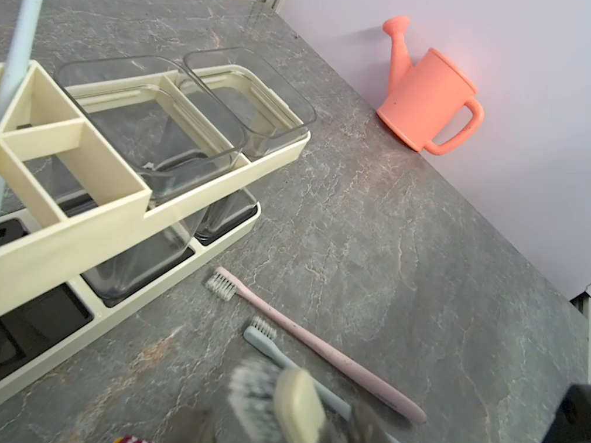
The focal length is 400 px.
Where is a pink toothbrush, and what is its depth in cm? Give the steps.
Pixel: (221, 283)
Edge pixels: (213, 276), (420, 422)
Apparent size = √((420 − 213)² + (422 − 276)²) = 253 px
True size ≈ 18.1 cm
Depth = focal length × true size / apparent size = 400 × 18.1 / 253 = 28.6 cm
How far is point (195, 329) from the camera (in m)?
0.255
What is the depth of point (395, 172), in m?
0.541
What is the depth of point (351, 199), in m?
0.444
